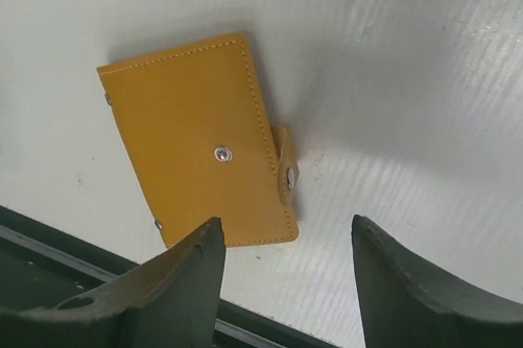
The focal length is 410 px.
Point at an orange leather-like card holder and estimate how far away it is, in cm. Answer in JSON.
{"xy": [209, 157], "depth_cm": 20.6}
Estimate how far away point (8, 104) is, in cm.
23.7
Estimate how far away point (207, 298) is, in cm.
11.3
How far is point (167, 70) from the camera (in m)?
0.19
